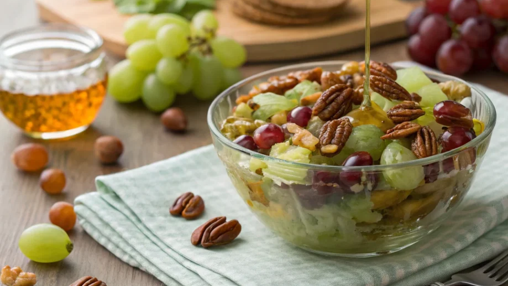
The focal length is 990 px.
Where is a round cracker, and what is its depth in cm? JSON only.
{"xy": [271, 16], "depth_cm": 79.5}
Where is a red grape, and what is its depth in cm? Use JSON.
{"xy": [454, 57], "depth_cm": 71.4}
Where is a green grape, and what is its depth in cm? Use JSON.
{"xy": [45, 243], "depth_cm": 50.5}
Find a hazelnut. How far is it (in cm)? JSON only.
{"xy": [30, 157], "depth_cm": 60.5}
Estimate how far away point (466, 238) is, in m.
0.50
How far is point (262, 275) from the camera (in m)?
0.48
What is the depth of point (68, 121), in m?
0.64
